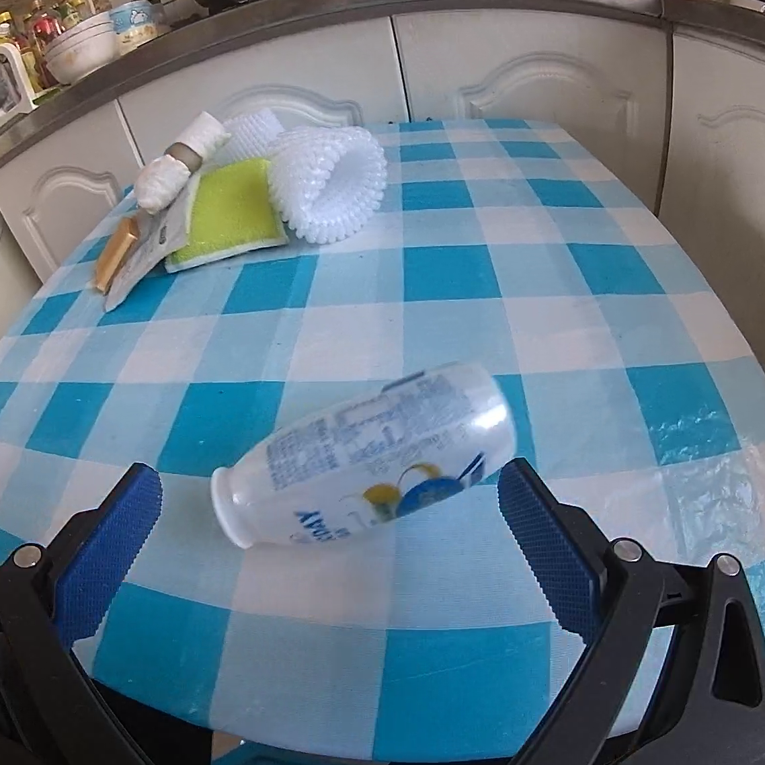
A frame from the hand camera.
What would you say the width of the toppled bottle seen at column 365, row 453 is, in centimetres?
4.0

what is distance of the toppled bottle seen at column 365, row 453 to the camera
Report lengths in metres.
0.116

